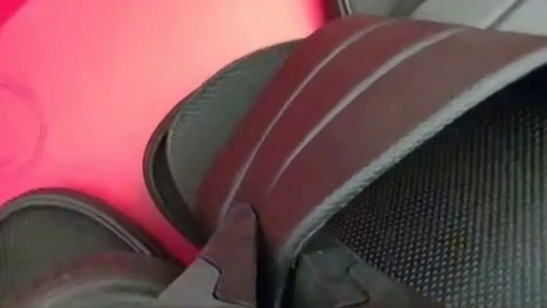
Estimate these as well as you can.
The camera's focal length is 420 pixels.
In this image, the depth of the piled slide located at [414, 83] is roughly 100 millimeters.
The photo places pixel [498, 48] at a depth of 98 millimeters.
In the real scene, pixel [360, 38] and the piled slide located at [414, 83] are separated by 35 millimeters, point to point.
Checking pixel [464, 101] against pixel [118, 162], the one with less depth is pixel [464, 101].
